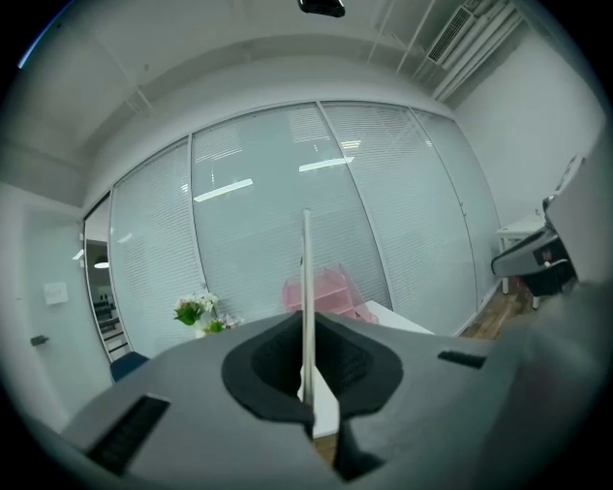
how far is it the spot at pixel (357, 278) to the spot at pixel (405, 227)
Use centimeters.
approx. 51.7 centimeters
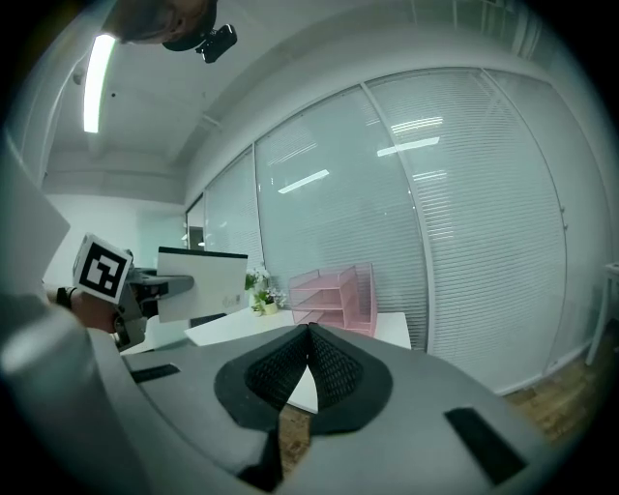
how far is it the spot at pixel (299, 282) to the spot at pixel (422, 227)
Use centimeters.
approx. 67.5 centimeters
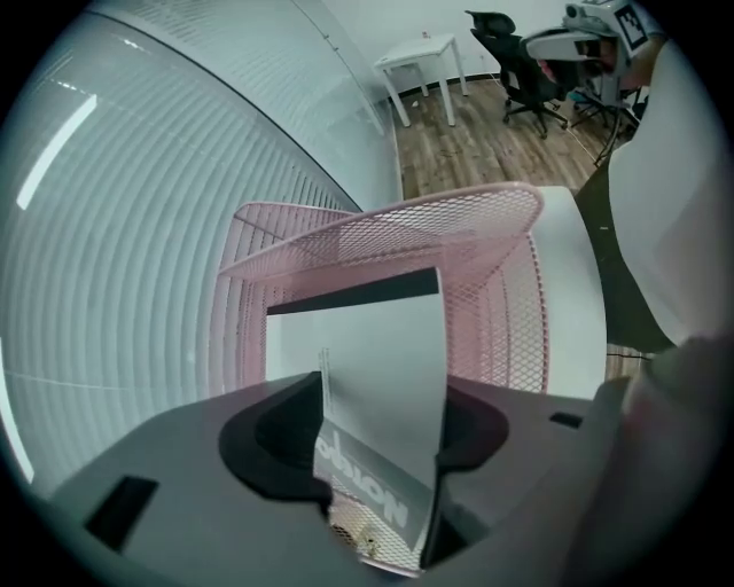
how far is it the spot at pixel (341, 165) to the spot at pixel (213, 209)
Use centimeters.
approx. 48.4 centimeters
